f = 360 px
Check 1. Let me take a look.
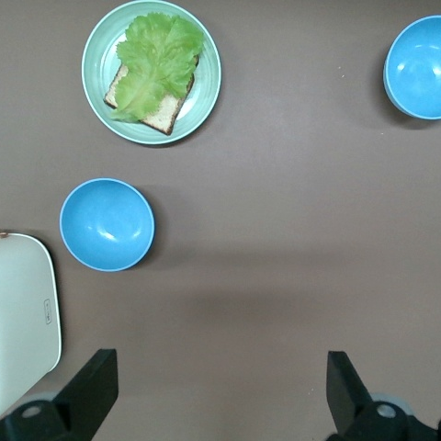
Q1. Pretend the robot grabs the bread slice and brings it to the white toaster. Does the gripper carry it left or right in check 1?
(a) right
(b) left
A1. (b)

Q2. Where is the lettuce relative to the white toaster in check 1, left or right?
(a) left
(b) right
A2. (b)

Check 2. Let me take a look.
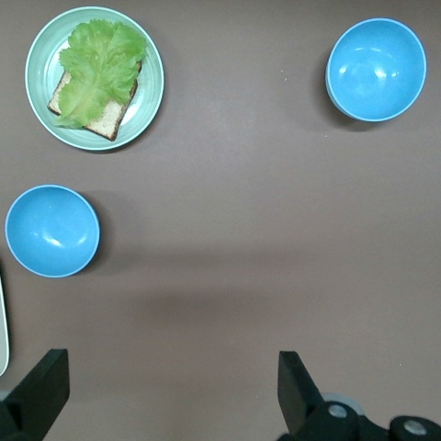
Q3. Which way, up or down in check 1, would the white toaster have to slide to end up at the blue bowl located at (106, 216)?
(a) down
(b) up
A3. (b)

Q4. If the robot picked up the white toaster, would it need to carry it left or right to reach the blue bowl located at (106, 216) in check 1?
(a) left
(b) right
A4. (b)

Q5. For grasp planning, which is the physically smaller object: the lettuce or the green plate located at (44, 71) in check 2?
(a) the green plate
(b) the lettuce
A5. (b)

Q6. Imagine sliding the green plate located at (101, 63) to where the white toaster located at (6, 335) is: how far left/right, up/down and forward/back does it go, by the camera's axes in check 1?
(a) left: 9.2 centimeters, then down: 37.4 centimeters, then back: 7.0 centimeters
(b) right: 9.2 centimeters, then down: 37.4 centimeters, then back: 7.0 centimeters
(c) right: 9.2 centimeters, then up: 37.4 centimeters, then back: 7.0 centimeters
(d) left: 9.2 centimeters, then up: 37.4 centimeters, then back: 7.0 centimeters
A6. (a)

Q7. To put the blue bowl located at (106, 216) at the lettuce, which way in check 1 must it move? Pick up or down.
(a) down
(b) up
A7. (b)

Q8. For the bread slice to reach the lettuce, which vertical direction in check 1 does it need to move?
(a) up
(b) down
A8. (a)

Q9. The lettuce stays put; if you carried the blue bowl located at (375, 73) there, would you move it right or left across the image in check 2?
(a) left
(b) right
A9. (a)

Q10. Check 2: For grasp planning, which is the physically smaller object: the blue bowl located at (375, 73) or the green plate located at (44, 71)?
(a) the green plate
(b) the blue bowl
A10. (b)

